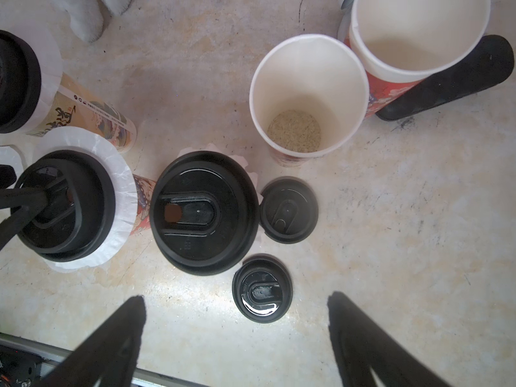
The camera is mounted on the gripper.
1. To bring the camera into contact with one of the black lid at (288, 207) or the cup, which needs more travel?
The black lid
2. Suppose a depth sensor's output is colored so far things are bright and near things are dark. Which of the cup or the black lid shows up brighter?
The black lid
3. To measure how far the black lid is from the gripper, holding the tape's zero end at the black lid, which way would the tape run as seen from the camera, left or right?
Left
